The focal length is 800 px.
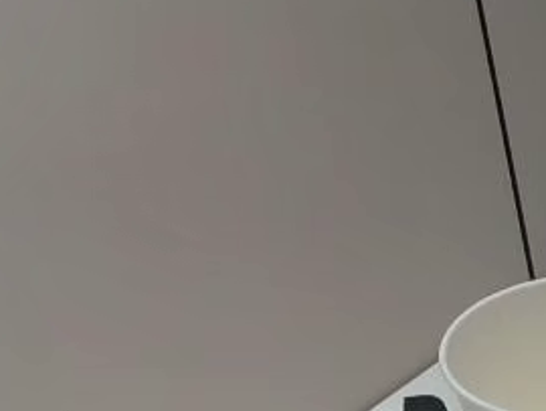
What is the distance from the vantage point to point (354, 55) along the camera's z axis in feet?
1.35

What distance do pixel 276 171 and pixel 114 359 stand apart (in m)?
0.12

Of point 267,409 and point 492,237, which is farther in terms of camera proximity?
point 492,237

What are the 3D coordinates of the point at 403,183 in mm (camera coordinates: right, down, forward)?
(70, -13, 443)

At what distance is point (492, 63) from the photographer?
1.549 feet

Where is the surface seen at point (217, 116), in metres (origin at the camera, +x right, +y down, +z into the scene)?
(-0.026, -0.042, 0.371)

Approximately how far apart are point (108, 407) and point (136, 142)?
0.12 metres

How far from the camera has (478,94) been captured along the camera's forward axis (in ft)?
1.53

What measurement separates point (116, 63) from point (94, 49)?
0.01 meters

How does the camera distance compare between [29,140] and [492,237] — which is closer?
[29,140]

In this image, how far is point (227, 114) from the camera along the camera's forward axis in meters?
0.37

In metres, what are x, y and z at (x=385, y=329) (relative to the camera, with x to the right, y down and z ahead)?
(0.061, 0.068, 0.449)

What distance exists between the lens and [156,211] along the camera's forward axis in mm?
360

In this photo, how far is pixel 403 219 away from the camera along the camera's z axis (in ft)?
1.47

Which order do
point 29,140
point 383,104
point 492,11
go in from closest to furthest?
point 29,140 < point 383,104 < point 492,11

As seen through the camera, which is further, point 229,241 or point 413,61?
point 413,61

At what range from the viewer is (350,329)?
0.43m

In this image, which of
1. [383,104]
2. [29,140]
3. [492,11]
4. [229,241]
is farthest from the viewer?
[492,11]

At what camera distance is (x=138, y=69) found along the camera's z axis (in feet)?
1.13

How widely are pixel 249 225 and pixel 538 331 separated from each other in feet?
0.46

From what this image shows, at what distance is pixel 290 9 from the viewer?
38.6 centimetres

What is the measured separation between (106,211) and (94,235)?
1.2 centimetres

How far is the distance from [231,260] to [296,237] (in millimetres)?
39
